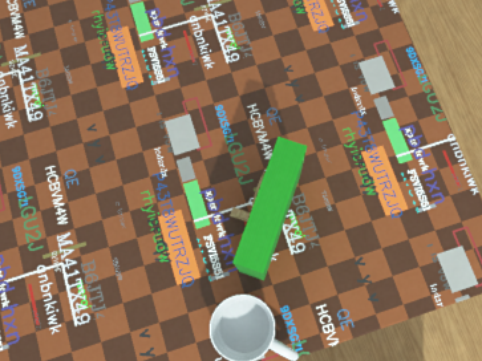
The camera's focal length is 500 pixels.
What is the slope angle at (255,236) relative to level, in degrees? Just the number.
0
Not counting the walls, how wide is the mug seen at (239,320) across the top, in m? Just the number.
0.068
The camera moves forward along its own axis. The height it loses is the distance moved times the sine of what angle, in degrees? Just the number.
75
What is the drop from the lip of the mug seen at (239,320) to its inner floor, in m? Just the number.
0.056
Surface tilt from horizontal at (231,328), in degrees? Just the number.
0
